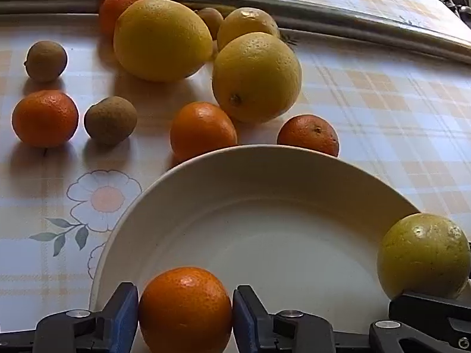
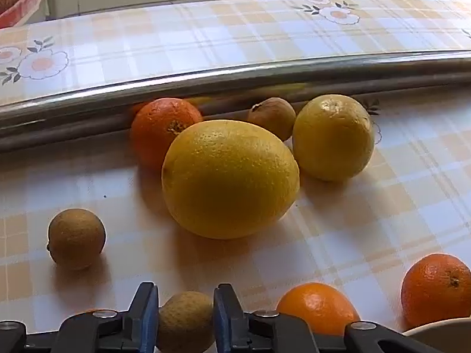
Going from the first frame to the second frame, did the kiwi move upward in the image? No
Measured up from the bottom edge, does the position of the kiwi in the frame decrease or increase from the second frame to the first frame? Increase
